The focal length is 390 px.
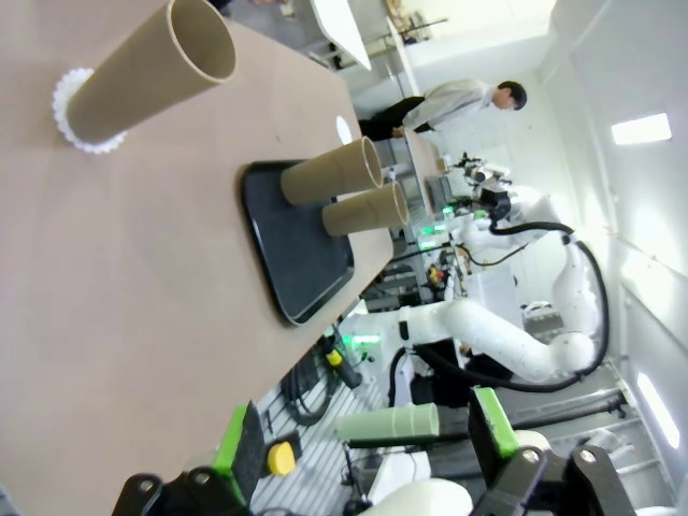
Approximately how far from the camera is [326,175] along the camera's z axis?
24.11 inches

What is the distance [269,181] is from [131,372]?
15.41 inches

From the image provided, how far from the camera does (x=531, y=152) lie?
4697 millimetres

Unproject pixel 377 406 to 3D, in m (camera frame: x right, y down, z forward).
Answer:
(0.113, 0.471, 1.240)

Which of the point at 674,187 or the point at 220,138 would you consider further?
the point at 674,187

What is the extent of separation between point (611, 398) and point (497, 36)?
380.3 cm

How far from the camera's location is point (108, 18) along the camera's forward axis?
334 millimetres

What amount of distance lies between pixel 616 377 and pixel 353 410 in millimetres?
3862

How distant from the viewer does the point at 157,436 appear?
32.3 centimetres

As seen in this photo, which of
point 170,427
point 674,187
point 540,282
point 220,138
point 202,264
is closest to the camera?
point 170,427

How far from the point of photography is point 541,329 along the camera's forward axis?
200.12 inches

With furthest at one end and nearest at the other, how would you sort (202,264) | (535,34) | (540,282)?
(540,282), (535,34), (202,264)

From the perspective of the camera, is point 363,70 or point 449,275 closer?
point 449,275

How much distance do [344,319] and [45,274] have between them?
92.1 cm

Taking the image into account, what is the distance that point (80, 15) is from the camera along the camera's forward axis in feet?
0.967

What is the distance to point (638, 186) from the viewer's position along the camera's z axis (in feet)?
8.788

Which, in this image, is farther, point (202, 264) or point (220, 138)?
point (220, 138)

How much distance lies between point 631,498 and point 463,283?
7.293ft

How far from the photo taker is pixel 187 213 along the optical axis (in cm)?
43.4

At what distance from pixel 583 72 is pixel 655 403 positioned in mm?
3243

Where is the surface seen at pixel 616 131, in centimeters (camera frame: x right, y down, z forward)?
(240.6, -117.1, 272.7)

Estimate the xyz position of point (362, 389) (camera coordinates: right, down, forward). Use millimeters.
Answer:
(58, 377, 1141)

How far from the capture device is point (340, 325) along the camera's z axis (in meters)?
1.101
